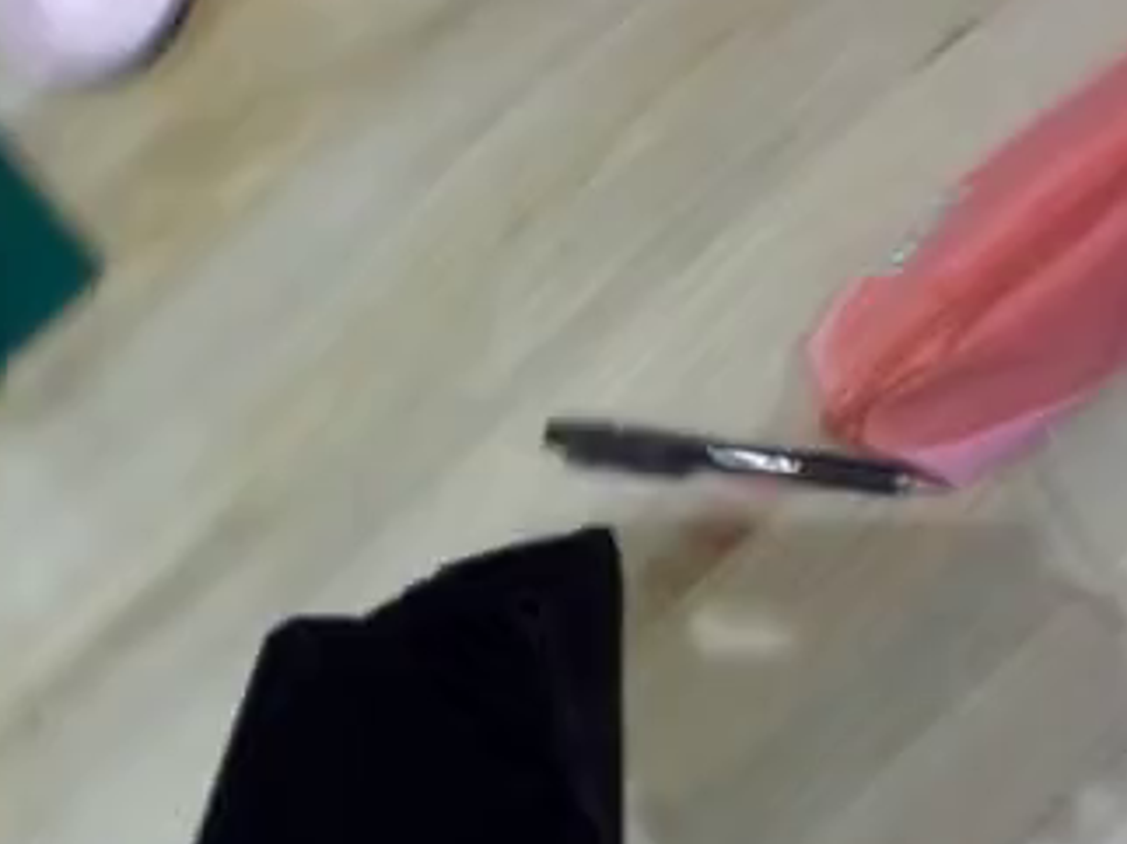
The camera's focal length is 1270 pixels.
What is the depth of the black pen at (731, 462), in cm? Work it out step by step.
Physical size: about 14.5 cm
Edge pixels: (546, 437), (944, 492)
Size in pixels = sqrt((944 - 546)^2 + (492 - 437)^2) = 402 px
Depth = focal length * physical size / size in pixels = 1270 * 14.5 / 402 = 45.8 cm
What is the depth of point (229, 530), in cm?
48.3
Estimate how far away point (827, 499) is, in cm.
46.1
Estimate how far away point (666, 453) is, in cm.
46.5
